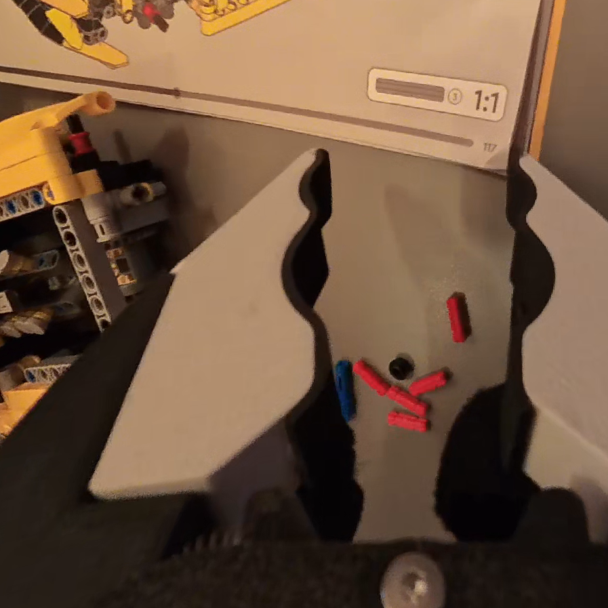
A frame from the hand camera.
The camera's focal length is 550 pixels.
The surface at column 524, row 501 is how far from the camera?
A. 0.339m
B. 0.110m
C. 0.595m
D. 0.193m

D

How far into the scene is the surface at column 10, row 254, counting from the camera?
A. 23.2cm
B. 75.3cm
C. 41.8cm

A

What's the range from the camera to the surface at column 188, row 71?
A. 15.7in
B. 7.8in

B

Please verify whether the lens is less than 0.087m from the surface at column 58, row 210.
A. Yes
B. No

B

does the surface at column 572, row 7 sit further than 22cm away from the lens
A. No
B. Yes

A

